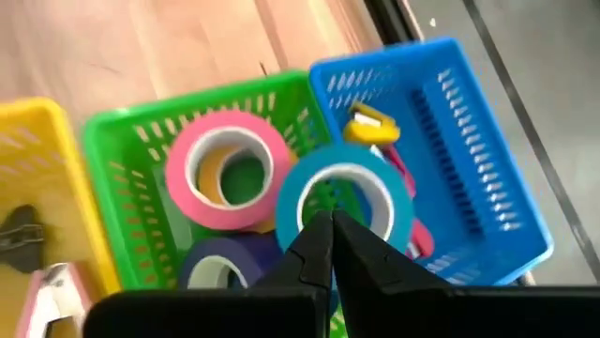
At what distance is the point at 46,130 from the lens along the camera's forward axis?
0.14 meters

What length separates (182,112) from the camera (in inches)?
5.90

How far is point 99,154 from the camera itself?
134mm

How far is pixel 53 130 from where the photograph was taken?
0.463 ft

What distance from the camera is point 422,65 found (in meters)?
0.21

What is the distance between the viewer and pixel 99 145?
5.31 inches

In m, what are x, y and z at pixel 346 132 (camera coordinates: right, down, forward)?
(0.029, -0.026, 0.213)

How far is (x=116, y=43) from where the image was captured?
0.656ft

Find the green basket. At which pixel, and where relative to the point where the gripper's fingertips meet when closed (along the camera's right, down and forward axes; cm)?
(112, 141), offset (-10.1, -3.2, 3.3)

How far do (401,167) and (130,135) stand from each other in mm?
168

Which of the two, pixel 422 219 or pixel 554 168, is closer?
pixel 422 219

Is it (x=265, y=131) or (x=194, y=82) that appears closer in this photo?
(x=265, y=131)

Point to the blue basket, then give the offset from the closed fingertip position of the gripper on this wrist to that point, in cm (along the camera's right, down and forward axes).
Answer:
(469, 141), offset (10.4, -3.8, 10.2)

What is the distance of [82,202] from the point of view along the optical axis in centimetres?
12.7

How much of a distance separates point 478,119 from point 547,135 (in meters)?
1.61

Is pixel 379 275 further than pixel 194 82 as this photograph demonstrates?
No

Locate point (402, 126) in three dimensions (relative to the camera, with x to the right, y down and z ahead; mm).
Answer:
(76, -34, 238)

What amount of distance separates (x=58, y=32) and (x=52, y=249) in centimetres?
13.5

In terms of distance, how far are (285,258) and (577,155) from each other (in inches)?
75.33
